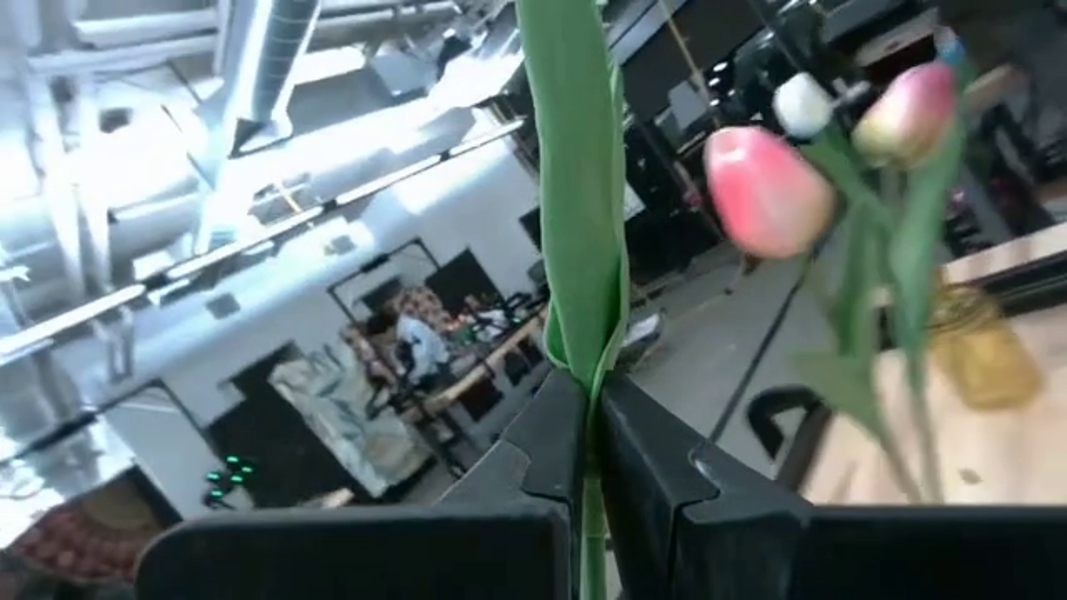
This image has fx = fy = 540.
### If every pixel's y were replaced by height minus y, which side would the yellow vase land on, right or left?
Right

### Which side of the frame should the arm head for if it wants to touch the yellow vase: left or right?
Right

